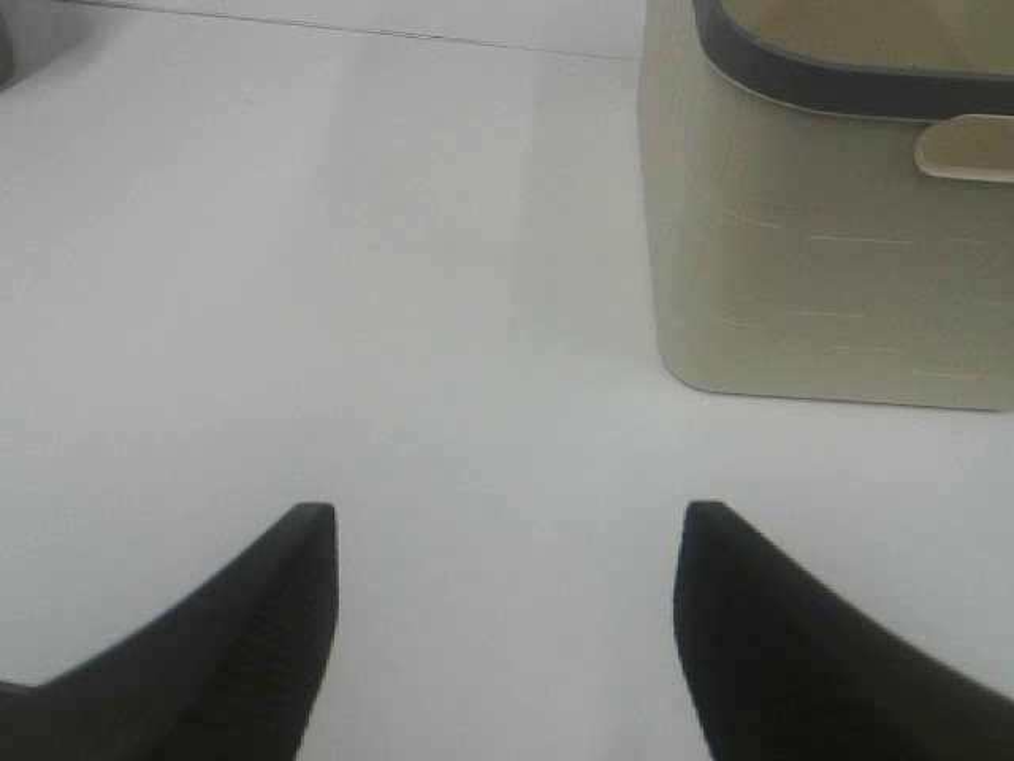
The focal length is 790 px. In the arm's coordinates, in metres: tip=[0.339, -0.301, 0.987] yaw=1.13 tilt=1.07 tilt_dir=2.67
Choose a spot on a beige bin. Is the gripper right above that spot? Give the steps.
Beige bin: pixel (824, 238)
Spot straight below the gripper: below the picture
Gap right in the picture ~ 0.151 m
Gap up in the picture ~ 0.208 m
Picture right, in the arm's axes = (cos(yaw), sin(yaw)) = (cos(1.13), sin(1.13)) = (0.427, 0.904)
Picture up, in the arm's axes = (-sin(yaw), cos(yaw)) = (-0.904, 0.427)
Move = gap right * picture right + gap up * picture up = 0.151 * (0.427, 0.904) + 0.208 * (-0.904, 0.427) = (-0.124, 0.225) m
New position = tip + move = (0.339, -0.301) + (-0.124, 0.225) = (0.215, -0.076) m
Distance to move = sqrt((-0.124)**2 + 0.225**2) = 0.257 m
Lined up (within 0.02 m)? 0.257 >= 0.02, so no
